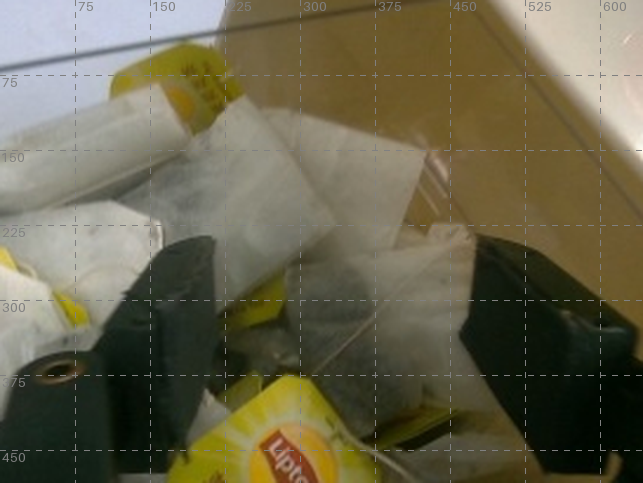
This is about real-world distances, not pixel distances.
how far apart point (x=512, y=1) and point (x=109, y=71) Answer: approximately 0.291 meters
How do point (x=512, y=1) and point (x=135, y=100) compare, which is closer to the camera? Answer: point (x=512, y=1)
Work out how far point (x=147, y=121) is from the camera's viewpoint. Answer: approximately 0.107 meters
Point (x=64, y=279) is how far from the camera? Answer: approximately 0.092 meters
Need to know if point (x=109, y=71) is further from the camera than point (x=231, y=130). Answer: yes
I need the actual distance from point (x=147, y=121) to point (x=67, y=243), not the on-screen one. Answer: approximately 0.030 meters
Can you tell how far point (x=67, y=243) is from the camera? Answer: approximately 0.100 meters
